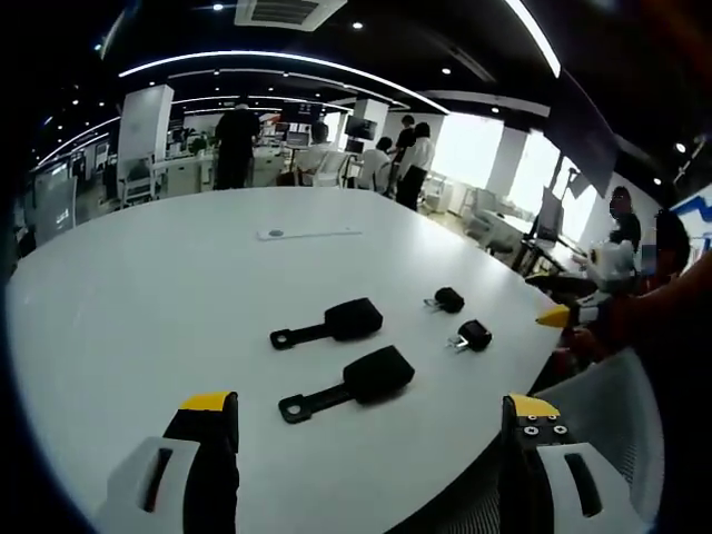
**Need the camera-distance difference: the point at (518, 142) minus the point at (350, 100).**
-162.8 cm

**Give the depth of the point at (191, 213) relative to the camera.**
57.0 cm

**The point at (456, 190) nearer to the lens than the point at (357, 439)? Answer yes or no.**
no

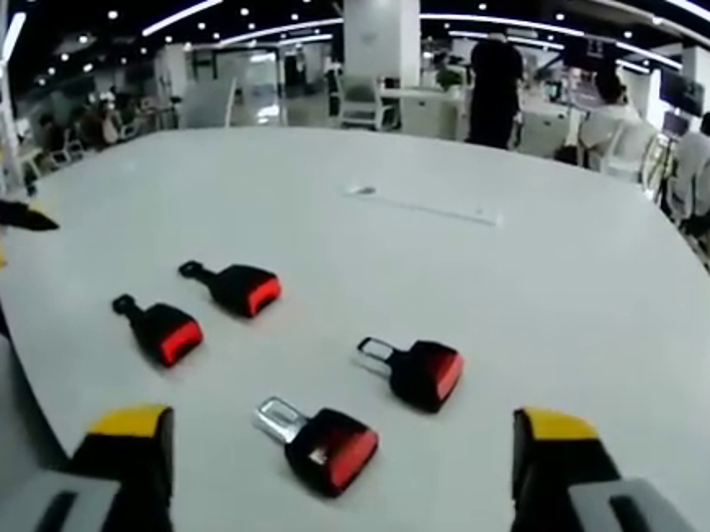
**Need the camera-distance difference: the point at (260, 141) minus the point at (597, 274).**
71.1 cm

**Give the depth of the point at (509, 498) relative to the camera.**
18.2 cm

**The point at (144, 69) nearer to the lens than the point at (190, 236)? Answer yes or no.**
no

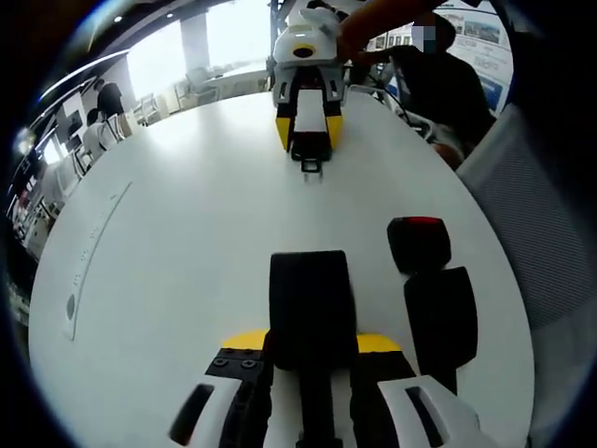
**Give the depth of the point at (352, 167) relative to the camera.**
23.0 cm

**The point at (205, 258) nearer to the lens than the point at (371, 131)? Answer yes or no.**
yes

